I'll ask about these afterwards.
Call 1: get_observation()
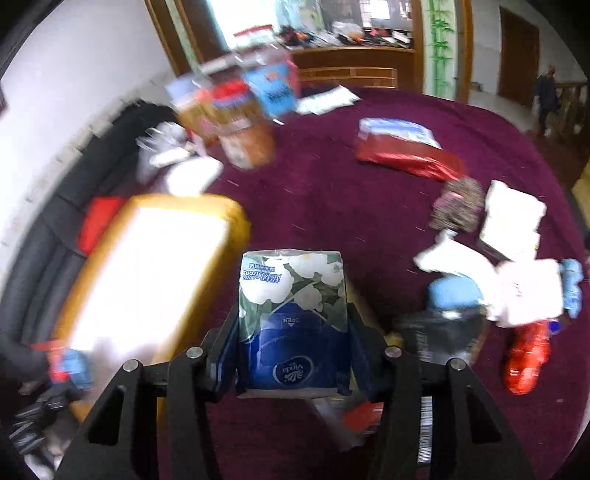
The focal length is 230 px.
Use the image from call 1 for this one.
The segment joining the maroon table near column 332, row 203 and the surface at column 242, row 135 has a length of 16.6 centimeters.
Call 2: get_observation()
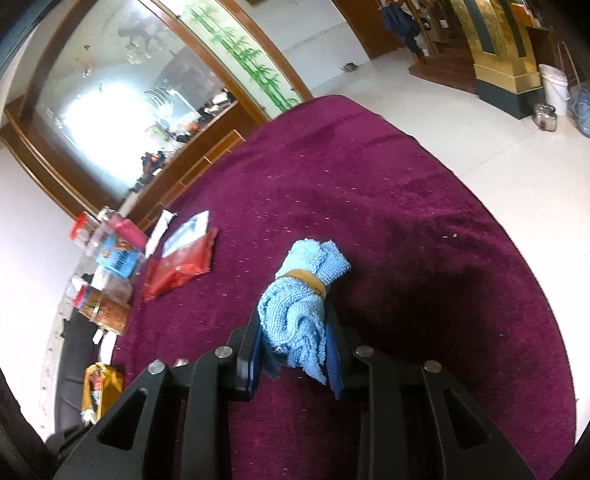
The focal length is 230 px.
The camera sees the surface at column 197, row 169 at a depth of 105.8 centimeters.
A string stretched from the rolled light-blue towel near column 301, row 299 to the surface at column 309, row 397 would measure 7.7 centimeters.
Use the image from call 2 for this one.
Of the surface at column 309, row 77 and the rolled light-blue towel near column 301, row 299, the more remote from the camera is the surface at column 309, row 77.
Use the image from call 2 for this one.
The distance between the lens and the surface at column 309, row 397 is 12.4 centimeters.
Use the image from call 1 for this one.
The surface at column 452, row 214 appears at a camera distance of 19.5 centimeters.
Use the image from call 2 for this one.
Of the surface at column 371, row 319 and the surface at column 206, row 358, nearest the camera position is the surface at column 206, row 358.
